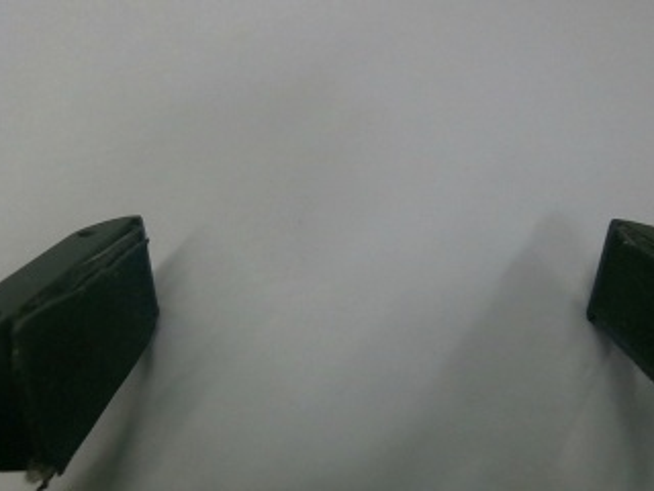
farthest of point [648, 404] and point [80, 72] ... Point [80, 72]
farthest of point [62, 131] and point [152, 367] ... Point [62, 131]
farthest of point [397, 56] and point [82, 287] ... Point [397, 56]
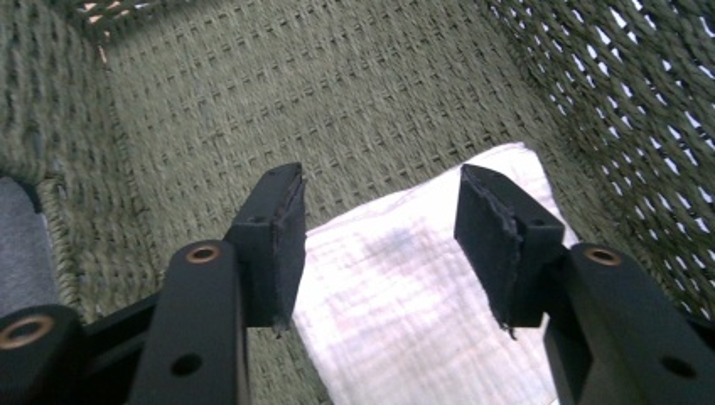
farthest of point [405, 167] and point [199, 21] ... Point [199, 21]
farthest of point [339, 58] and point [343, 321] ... Point [339, 58]
